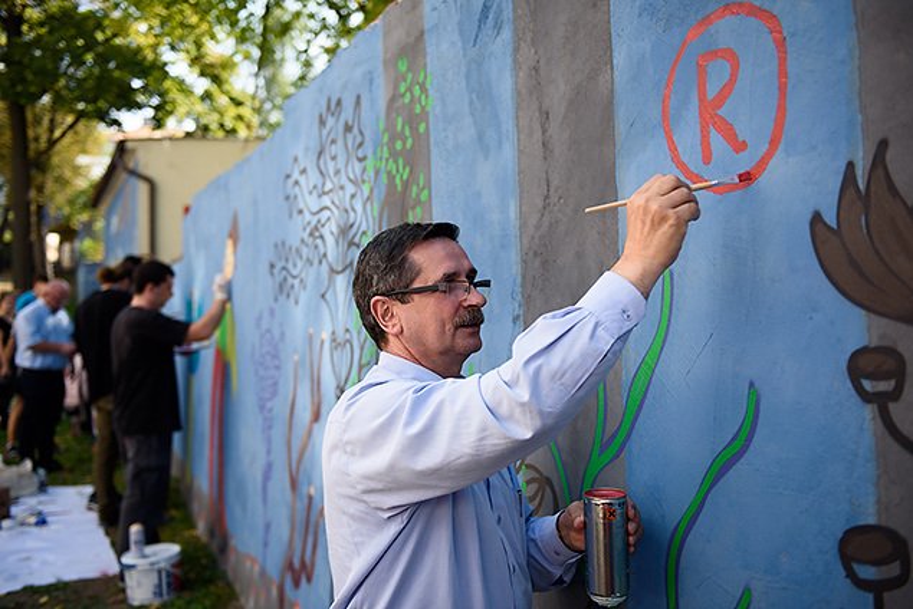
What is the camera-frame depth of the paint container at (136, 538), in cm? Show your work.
Edge pixels: (137, 523), (136, 558)
True span across the view ≈ 22.0 cm
Apparent span = sqrt((137 - 136)^2 + (558 - 523)^2) = 35 px
Focal length ≈ 860 px
Distance = focal length * true span / apparent span = 860 * 22.0 / 35 = 540.6 cm
